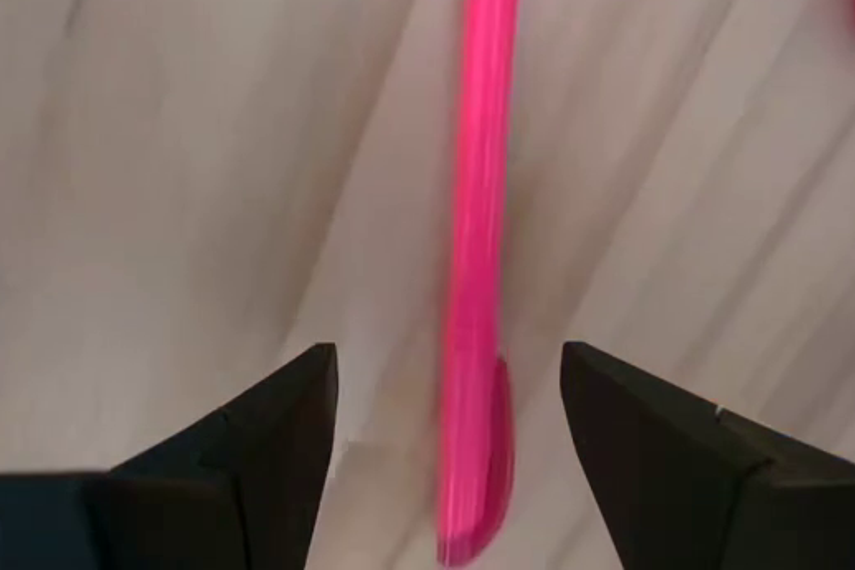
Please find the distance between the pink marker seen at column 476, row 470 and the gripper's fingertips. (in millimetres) 25 mm
